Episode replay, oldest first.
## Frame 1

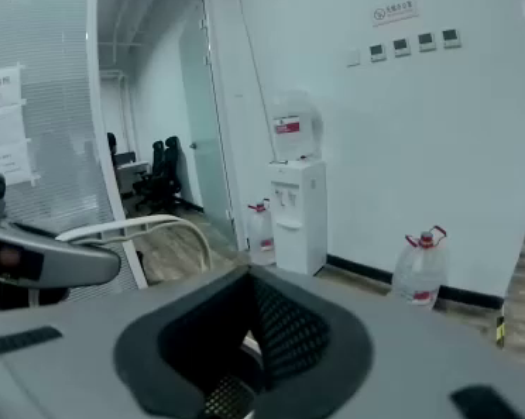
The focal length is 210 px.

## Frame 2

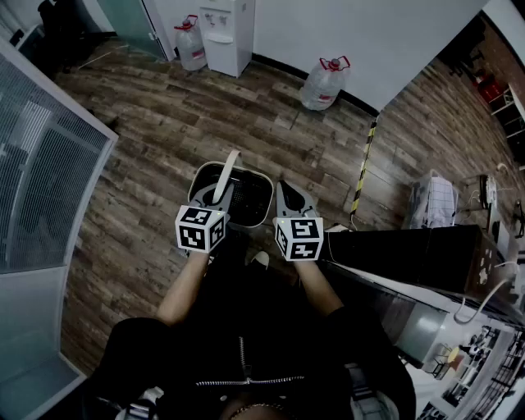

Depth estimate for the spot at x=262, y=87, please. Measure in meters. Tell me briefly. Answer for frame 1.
Maybe 1.41 m.
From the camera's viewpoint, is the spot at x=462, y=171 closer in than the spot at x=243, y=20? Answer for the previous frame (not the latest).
yep
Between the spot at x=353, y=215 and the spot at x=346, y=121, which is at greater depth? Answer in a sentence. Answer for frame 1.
The farther one is the spot at x=353, y=215.
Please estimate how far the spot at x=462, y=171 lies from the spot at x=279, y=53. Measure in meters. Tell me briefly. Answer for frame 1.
Approximately 1.30 m.
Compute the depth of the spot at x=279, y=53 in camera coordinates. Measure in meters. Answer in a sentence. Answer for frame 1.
I'd say 1.20 m.
